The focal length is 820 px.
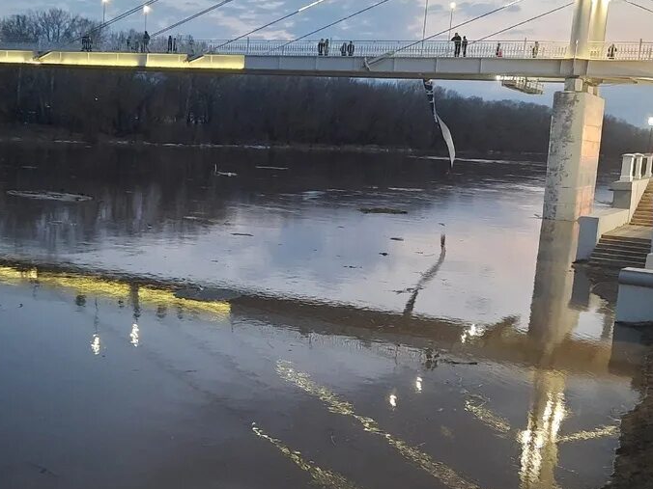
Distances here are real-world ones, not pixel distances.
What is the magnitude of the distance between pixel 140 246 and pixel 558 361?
461 inches

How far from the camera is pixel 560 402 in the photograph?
34.1 feet

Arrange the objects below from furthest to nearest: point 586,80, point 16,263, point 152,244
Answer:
point 586,80, point 152,244, point 16,263

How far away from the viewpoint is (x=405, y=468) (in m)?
7.78

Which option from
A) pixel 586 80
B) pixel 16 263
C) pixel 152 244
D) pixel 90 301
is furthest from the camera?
pixel 586 80

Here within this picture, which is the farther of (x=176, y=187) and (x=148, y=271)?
(x=176, y=187)

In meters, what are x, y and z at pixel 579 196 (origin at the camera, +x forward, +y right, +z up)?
(34.19, 10.12, 1.93)

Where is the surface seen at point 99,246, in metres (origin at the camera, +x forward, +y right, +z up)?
(20.27, -5.74, -0.05)

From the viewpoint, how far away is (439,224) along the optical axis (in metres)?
31.6

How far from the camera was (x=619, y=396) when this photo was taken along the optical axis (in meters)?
10.8

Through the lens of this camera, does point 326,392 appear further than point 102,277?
No

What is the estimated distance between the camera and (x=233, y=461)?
24.9 ft

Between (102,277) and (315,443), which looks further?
(102,277)

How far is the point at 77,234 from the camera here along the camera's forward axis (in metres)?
22.1

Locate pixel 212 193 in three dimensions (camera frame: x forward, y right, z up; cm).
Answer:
(3939, -550, 247)

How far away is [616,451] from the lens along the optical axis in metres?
8.72

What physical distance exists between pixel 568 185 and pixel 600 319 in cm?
1934

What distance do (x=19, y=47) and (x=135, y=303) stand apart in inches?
1495

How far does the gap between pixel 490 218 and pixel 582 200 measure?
3.68 metres

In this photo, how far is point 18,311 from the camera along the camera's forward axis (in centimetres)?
1288

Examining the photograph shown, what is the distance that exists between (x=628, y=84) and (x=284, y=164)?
44.3 m

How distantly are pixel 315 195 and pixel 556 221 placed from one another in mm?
12877

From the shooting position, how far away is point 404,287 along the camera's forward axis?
17.6 m
